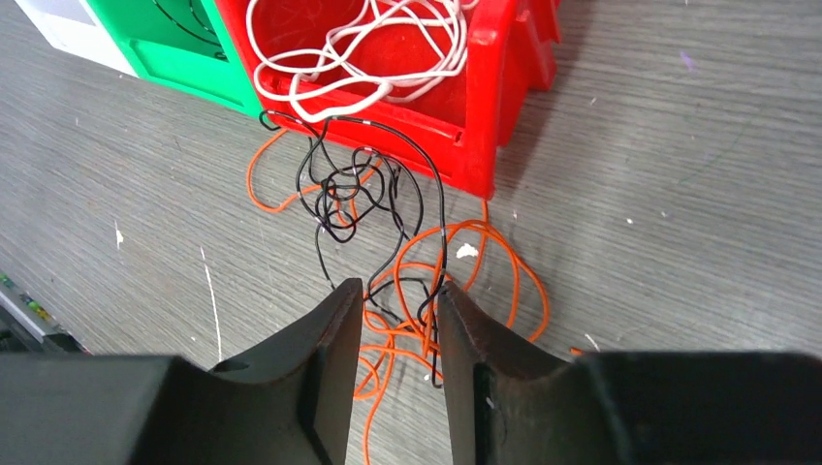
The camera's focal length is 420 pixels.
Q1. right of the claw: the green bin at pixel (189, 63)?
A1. No

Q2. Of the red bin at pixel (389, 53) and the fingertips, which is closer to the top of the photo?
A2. The red bin at pixel (389, 53)

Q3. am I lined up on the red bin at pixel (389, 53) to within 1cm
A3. No

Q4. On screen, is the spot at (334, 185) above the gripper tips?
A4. Yes

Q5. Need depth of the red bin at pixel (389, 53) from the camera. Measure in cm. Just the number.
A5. 20.9

